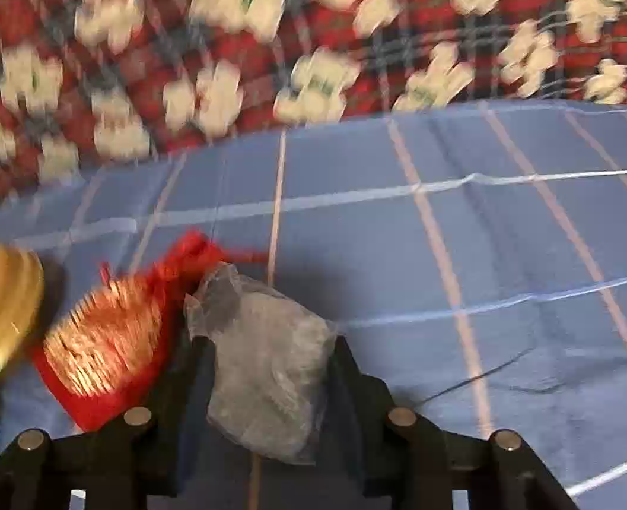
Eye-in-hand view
(1) Looking at this photo, would you say point x=537, y=232 is nearer to the camera than point x=402, y=419?
Solution: no
(2) Which of these two is further from the camera: point x=75, y=11, point x=5, y=167?
Solution: point x=5, y=167
(3) Which is farther away in this picture, point x=258, y=470 or point x=57, y=22?
Solution: point x=57, y=22
